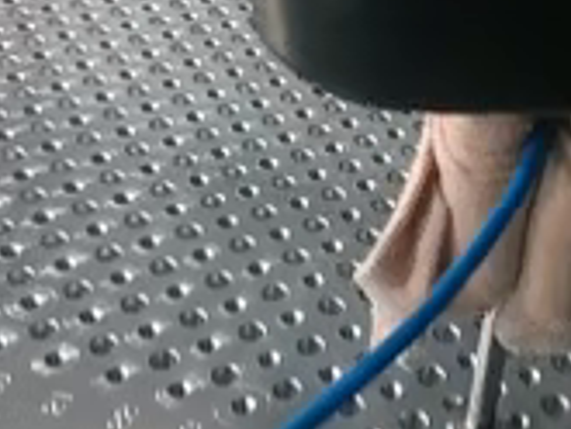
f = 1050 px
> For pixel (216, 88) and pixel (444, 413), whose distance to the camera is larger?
pixel (216, 88)
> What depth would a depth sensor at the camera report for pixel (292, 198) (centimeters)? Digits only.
40.0
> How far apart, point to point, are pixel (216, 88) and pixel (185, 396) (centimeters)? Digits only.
17.7
